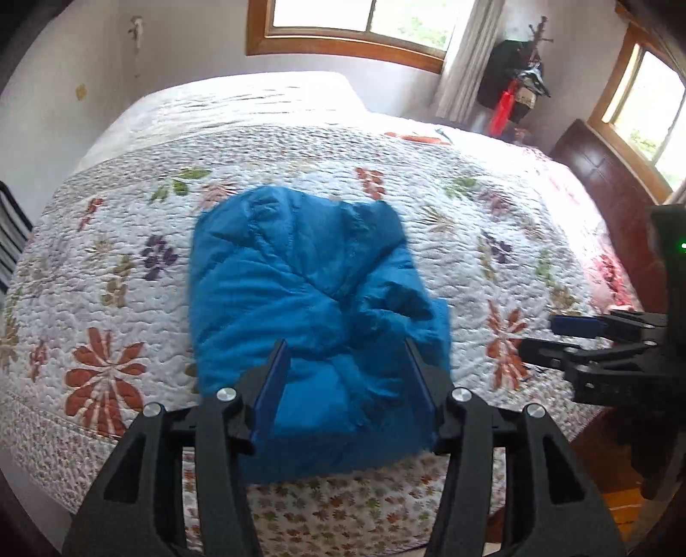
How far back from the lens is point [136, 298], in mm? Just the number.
269
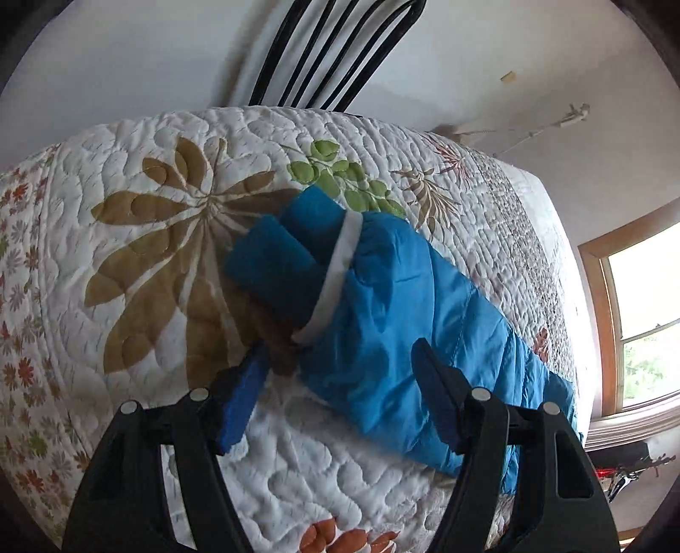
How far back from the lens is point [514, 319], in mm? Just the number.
252
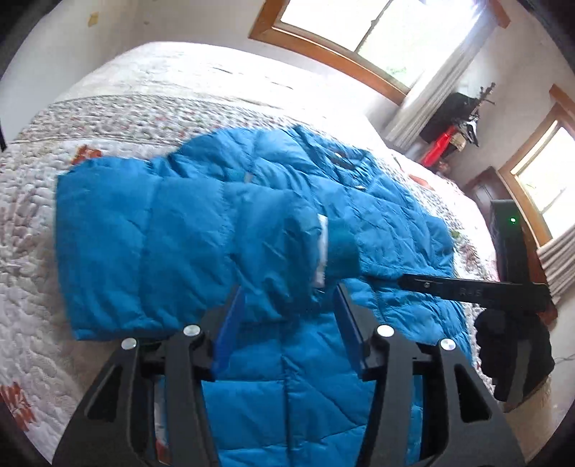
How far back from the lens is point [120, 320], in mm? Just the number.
122
